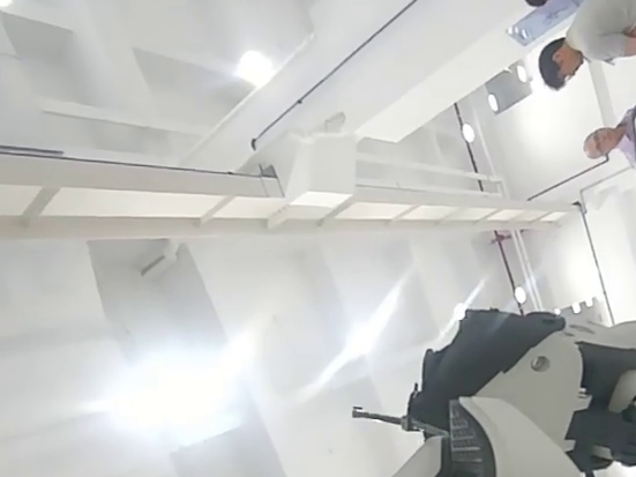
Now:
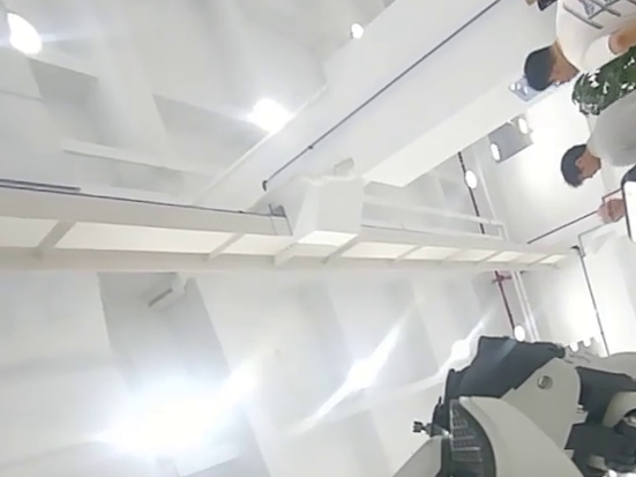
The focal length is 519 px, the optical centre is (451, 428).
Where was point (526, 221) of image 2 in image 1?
[526, 176]
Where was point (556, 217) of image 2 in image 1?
[557, 172]
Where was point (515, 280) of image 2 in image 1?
[515, 239]
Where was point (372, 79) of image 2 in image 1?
[361, 24]
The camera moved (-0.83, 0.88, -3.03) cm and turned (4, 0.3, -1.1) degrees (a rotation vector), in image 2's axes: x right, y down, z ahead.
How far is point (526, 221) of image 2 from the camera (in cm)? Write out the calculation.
Match in image 1: (526, 176)
Lens distortion: small
Without the rotation = (526, 176) rotated by (-4, -0.3, 1.1) degrees = (525, 221)
Parallax in x = 525 − 526 = -1 px, too small to triangulate
Estimated depth ≈ 719.7 cm
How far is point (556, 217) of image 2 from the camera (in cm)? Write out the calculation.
Match in image 1: (557, 172)
Lens distortion: small
Without the rotation = (557, 172) rotated by (-4, -0.3, 1.1) degrees = (555, 218)
Parallax in x = 555 − 556 = -1 px, too small to triangulate
Estimated depth ≈ 697.8 cm
